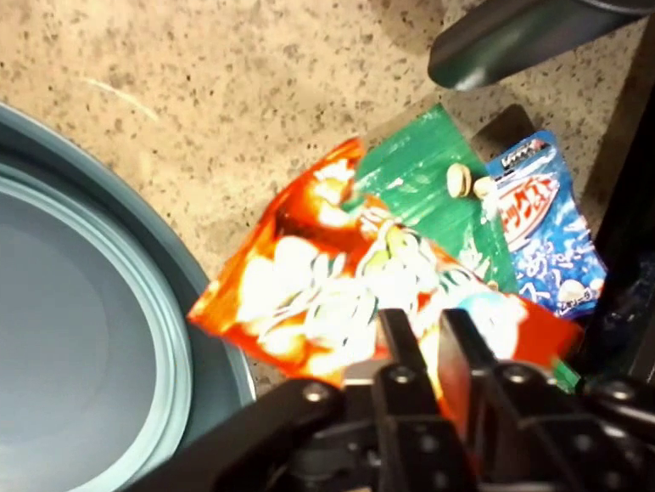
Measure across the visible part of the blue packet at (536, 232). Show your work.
True size ≈ 4.6 cm
Edge pixels: (506, 244), (582, 216)
Apparent size = √((582 − 506)² + (244 − 216)²) = 81 px
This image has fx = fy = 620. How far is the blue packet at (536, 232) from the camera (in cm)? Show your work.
Depth = focal length × true size / apparent size = 620 × 4.6 / 81 = 35.2 cm
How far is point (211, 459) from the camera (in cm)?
10.0
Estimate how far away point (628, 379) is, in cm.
12.5
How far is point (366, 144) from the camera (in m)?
0.34
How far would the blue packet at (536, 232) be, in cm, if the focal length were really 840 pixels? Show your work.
Depth = focal length × true size / apparent size = 840 × 4.6 / 81 = 47.7 cm
